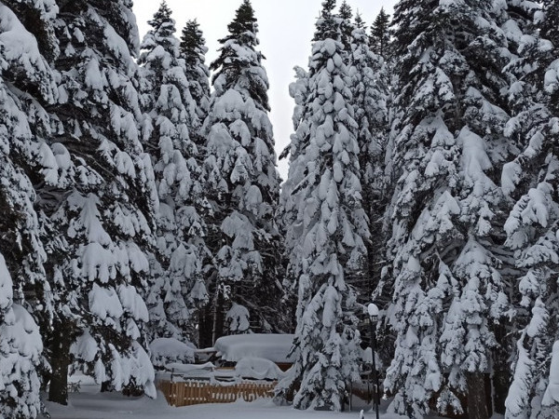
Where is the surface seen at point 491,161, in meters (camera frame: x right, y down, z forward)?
(6.08, -1.38, 17.80)

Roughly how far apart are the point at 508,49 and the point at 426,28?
2.63 m

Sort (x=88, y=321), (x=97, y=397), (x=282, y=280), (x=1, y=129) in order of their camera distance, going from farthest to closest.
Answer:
(x=282, y=280)
(x=97, y=397)
(x=88, y=321)
(x=1, y=129)

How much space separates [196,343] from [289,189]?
18849 millimetres

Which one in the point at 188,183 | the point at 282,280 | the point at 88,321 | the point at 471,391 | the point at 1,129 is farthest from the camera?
the point at 282,280

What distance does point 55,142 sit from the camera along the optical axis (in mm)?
14492

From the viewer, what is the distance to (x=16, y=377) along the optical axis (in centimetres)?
1030

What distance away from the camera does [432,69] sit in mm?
18489

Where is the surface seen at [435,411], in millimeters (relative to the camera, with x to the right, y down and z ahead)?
(5541, 7165, 22027)

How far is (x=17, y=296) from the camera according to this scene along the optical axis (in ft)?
36.2

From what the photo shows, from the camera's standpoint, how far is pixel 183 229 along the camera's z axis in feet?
91.4

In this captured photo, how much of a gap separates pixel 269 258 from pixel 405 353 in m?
13.6

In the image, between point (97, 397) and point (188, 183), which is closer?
point (97, 397)

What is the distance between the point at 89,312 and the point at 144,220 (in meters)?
3.04

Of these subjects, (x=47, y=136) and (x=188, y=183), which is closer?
(x=47, y=136)

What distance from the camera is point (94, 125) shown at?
612 inches

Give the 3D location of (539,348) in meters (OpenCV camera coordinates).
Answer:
(5.90, 3.16, 14.08)

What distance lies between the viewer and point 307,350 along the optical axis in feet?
70.3

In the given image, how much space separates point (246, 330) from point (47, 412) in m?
17.5

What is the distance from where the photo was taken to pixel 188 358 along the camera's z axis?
2532 cm

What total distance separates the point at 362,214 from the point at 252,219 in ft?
25.6

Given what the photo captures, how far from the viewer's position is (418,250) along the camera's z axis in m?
17.6

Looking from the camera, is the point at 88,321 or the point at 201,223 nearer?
the point at 88,321
